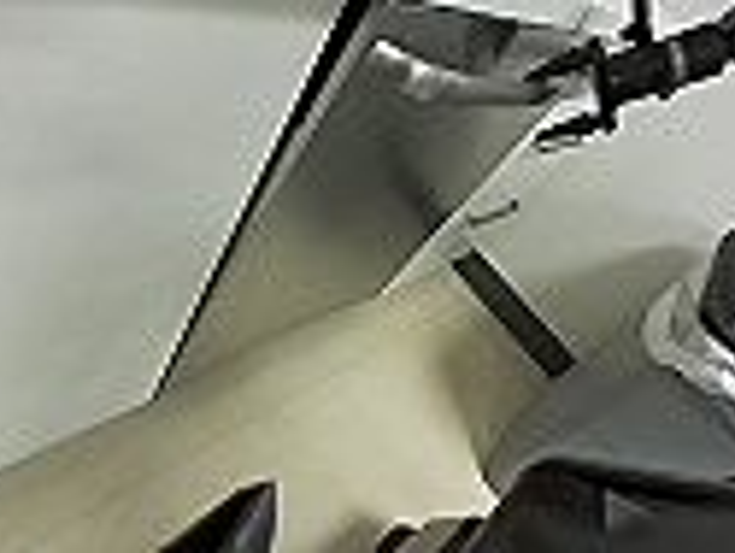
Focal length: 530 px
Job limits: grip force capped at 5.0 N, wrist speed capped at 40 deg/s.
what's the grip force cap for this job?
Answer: 5.0 N
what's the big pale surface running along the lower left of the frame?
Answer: the floor
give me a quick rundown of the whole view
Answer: Tilted, blurry view with a shiny grey panel standing at upper centre, pale grey surfaces on either side and a beige area below. Black hardware pokes in at the top right, and a short dark bar sits right of centre. Dark parts also cut into the bottom edge, with a grey rounded shape at lower right.
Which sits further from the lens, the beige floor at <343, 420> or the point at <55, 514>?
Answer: beige floor at <343, 420>
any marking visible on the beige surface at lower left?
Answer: thin, dark straight lines
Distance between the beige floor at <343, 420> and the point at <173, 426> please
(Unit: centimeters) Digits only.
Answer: 37.3
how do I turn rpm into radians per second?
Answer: Multiply the rpm by 2π and divide by 60, which is about 0.105 rad/s per rpm.
